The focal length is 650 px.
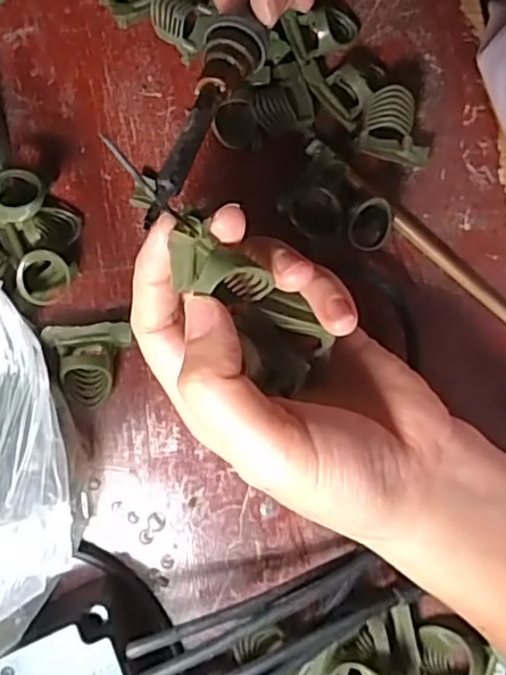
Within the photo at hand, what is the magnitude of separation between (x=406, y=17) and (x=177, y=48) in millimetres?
122

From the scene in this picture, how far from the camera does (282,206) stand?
1.015 feet

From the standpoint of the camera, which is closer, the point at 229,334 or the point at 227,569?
the point at 229,334

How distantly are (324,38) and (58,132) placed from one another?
0.141 m

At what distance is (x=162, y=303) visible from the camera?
23.7cm

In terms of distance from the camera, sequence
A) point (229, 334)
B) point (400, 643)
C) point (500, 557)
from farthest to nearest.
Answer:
point (400, 643), point (500, 557), point (229, 334)

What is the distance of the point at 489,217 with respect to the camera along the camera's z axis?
0.322m

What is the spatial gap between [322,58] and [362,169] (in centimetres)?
6.0

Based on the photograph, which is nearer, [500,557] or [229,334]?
[229,334]

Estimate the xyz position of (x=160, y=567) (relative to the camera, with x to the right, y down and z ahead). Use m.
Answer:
(-0.042, 0.097, 0.308)

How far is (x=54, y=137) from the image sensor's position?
1.005ft

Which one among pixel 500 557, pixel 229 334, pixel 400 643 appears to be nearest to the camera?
pixel 229 334

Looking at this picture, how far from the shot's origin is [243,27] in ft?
0.681

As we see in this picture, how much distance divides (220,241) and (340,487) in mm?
87

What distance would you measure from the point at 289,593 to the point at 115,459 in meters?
0.092

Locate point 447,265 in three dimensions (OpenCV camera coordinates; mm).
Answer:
(92, -37, 316)

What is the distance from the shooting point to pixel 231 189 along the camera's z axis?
312mm

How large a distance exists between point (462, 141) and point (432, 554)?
19.2 centimetres

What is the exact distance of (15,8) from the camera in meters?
0.306

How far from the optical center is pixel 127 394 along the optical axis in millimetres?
307

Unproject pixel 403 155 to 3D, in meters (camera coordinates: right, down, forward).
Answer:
(0.072, -0.088, 0.305)

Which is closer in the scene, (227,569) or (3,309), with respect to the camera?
(3,309)

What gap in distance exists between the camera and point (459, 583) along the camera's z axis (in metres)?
0.250
